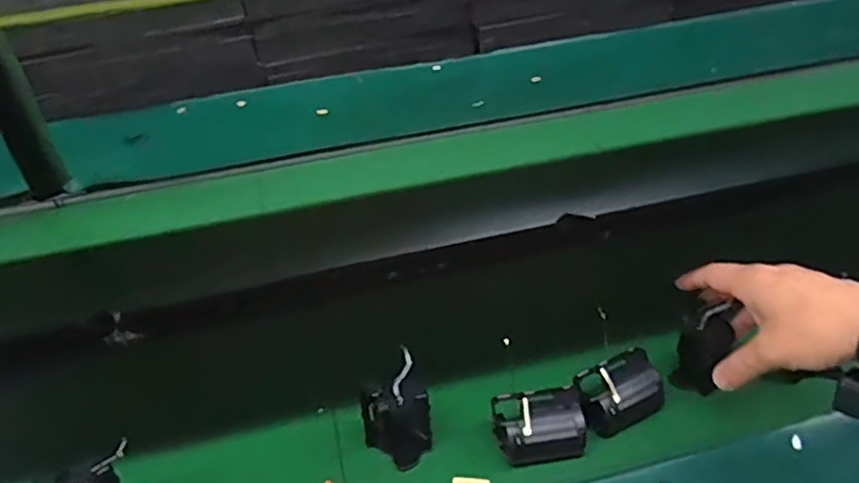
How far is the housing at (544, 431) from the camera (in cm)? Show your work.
Opposite edges: (493, 432), (585, 419)
Actual size ~ 7.6 cm
Size in the image = sqrt((585 - 493)**2 + (432 - 419)**2) = 93 px
Focal length ~ 630 px
Depth = focal length * actual size / size in the image = 630 * 7.6 / 93 = 51.5 cm
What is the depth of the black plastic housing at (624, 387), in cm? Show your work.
Opposite edges: (582, 412), (660, 373)
Actual size ~ 7.3 cm
Size in the image = sqrt((660 - 582)**2 + (412 - 373)**2) = 87 px
Depth = focal length * actual size / size in the image = 630 * 7.3 / 87 = 52.9 cm
